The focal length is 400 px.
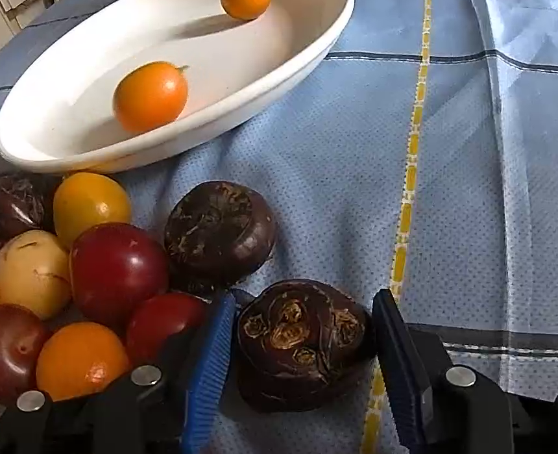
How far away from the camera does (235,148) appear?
188mm

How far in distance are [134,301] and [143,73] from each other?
4.58 inches

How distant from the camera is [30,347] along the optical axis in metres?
0.115

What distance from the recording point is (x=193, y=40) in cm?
27.0

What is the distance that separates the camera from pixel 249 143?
0.621 ft

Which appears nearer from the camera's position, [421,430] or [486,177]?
[421,430]

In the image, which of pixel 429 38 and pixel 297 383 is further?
pixel 429 38

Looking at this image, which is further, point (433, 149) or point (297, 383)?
point (433, 149)

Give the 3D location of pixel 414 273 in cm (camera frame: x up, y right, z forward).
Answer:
(-1.7, 4.7, 13.4)

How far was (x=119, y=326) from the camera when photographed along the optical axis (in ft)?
0.422

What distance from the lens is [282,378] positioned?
0.319 feet

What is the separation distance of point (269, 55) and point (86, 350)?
19.4cm

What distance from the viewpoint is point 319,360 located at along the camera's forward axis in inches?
3.83

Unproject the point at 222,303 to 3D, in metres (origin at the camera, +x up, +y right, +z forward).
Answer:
(-0.022, -0.016, 0.110)

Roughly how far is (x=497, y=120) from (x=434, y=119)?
32 mm

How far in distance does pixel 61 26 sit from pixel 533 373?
0.598m

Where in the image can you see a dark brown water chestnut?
(302,341)

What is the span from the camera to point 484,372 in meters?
0.106
